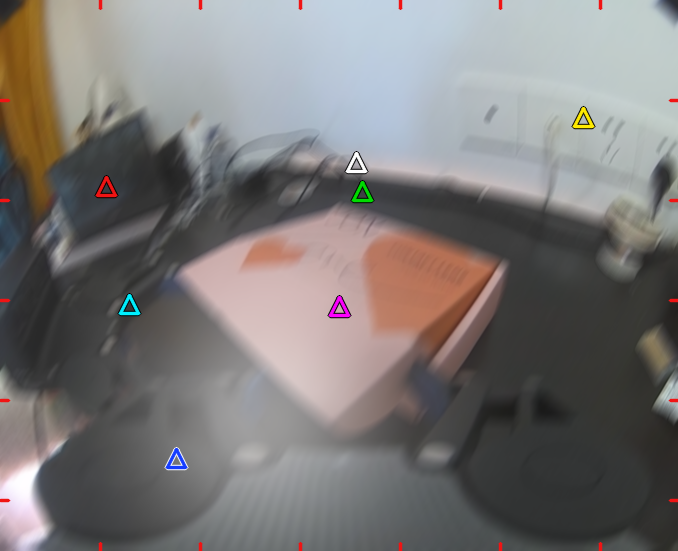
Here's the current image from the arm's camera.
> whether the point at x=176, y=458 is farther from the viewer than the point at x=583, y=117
No.
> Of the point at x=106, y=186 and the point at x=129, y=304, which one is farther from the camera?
The point at x=106, y=186.
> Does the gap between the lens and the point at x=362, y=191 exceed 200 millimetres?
Yes.
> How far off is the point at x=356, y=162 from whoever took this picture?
525 millimetres.
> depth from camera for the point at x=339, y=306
149 millimetres.
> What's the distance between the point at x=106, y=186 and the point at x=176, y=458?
814 millimetres.
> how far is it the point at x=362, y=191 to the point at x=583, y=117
339 millimetres.
